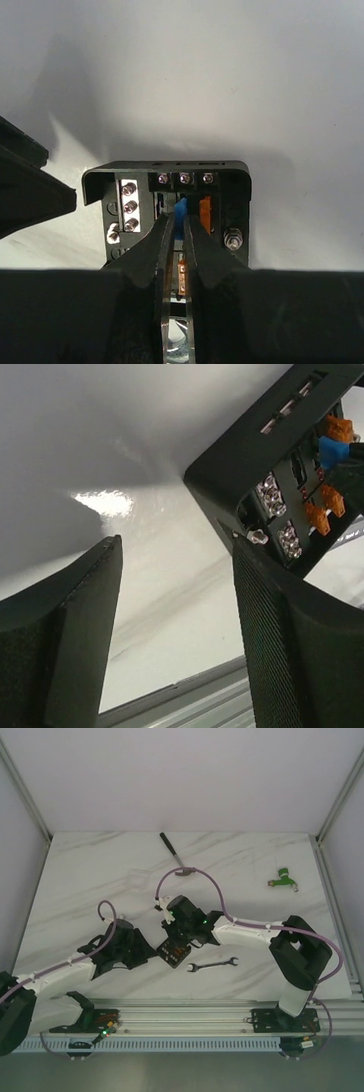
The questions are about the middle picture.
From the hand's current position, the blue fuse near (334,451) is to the right.
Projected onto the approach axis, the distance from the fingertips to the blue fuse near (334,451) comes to 1.5 in.
